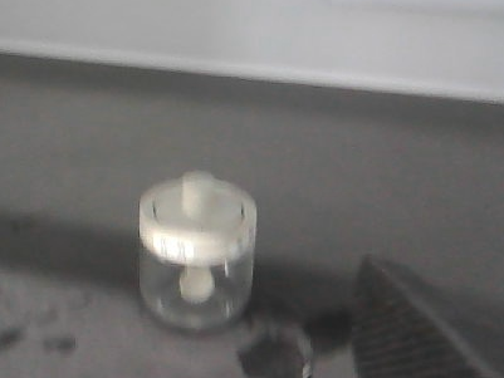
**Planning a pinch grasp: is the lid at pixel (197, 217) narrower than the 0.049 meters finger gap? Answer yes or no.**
no

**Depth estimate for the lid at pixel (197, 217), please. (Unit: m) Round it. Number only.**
0.41

